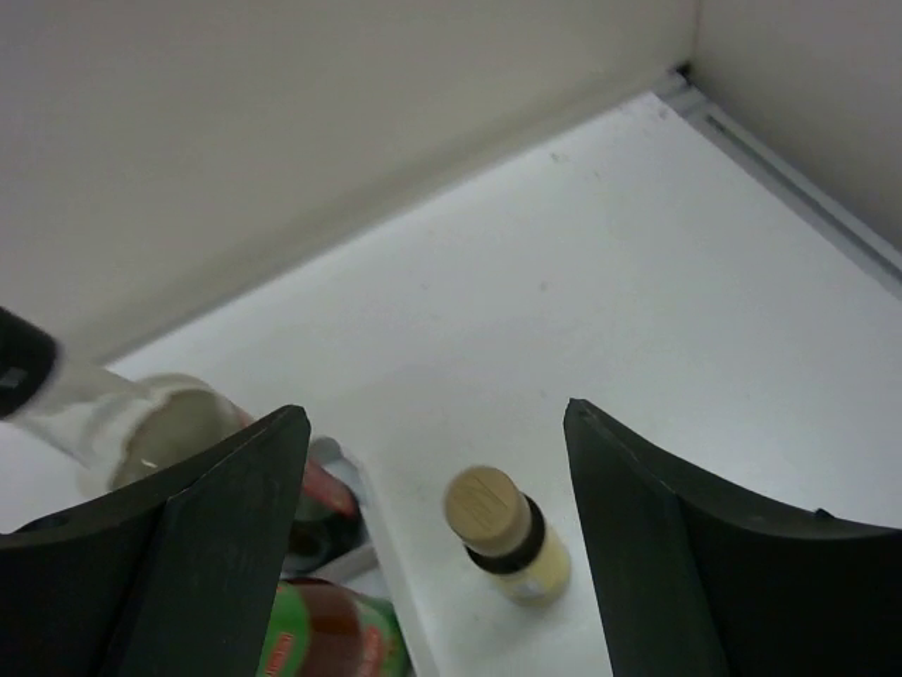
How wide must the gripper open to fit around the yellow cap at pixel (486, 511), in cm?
Roughly 3.4 cm.
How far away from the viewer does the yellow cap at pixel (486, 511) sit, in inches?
Roughly 7.8 in.
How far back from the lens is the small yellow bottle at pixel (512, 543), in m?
Roughly 0.206 m.
